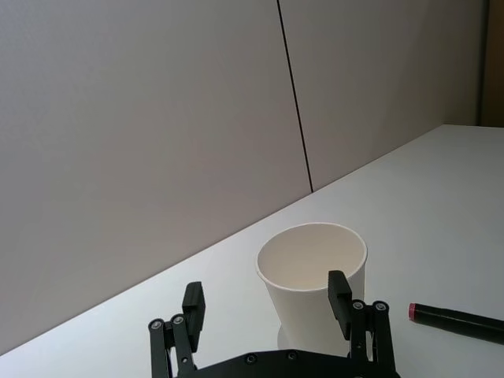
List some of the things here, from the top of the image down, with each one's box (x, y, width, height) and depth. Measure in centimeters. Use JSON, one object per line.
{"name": "white paper cup", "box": [256, 223, 111, 133], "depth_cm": 28.4}
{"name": "black marker", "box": [409, 303, 95, 41], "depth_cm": 26.6}

